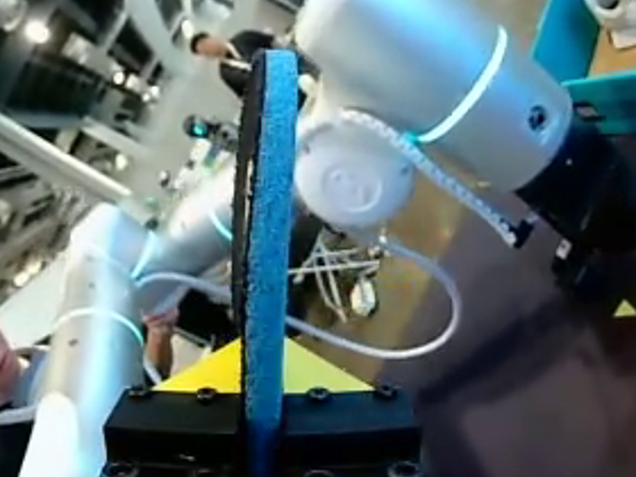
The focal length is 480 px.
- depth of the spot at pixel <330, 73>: 30 cm
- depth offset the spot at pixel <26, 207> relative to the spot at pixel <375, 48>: 648 cm
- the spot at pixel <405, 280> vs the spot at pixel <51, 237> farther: the spot at pixel <51, 237>
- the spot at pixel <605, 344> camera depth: 54 cm
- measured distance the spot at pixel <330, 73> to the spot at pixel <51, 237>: 789 cm
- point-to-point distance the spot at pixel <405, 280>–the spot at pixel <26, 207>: 666 cm
